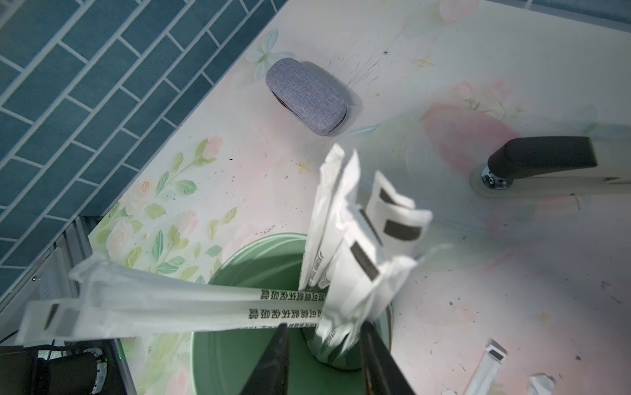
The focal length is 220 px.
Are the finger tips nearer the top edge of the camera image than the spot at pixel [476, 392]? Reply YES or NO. YES
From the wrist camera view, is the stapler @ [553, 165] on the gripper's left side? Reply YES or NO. NO
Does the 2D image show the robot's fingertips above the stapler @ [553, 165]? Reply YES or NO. NO
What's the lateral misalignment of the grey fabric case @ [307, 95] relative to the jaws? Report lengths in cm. 1.8 to the left
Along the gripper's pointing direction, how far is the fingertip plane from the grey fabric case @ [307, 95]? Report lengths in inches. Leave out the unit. 11.3
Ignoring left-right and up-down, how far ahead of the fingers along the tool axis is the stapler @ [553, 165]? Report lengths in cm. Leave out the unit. 11.6
